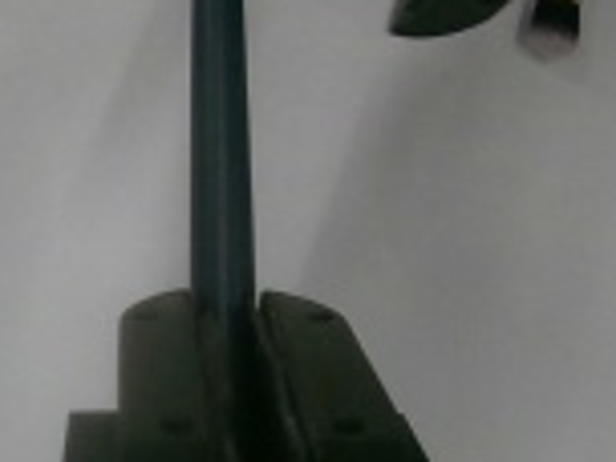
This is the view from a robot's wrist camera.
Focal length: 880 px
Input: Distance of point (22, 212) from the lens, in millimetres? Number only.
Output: 165
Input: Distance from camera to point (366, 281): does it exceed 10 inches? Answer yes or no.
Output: no
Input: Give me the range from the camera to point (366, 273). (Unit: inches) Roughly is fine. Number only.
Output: 7
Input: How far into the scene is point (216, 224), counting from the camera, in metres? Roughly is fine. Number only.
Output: 0.09
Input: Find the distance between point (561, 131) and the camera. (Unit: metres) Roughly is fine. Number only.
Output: 0.22
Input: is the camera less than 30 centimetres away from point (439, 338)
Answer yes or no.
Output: yes
